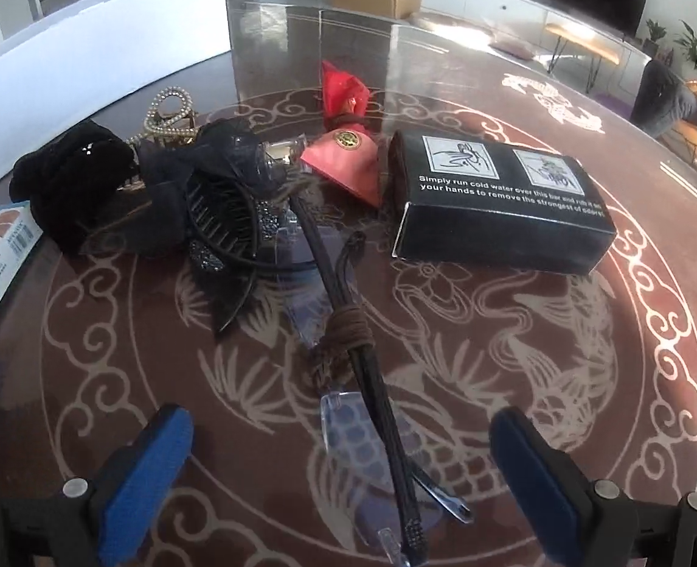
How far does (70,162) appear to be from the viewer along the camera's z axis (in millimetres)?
128

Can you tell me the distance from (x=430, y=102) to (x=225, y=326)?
22.4 centimetres

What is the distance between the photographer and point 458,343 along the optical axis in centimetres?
13.7

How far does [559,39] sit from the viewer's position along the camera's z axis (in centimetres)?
175.9

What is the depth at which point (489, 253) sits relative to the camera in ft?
0.489

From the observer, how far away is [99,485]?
0.061m

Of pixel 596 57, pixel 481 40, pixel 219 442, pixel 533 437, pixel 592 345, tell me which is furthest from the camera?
pixel 481 40

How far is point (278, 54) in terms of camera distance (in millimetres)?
317

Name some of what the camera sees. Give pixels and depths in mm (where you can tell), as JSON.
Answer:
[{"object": "dark glossy table", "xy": [666, 311]}, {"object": "red pouch", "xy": [347, 165], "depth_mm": 168}, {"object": "pearl string", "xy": [171, 119]}, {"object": "black carton", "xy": [502, 201], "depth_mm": 135}]

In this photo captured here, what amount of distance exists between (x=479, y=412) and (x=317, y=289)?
0.077m

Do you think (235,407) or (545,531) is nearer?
(545,531)

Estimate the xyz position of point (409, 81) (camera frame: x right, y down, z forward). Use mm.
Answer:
(52, -170, 280)

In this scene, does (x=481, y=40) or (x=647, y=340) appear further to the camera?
(x=481, y=40)

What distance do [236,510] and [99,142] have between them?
0.514ft

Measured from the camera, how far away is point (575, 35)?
1.663 metres

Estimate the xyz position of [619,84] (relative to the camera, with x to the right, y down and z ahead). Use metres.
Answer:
(1.736, -1.299, 1.674)

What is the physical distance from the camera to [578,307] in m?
0.150

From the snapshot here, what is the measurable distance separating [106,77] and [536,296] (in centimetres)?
36.6
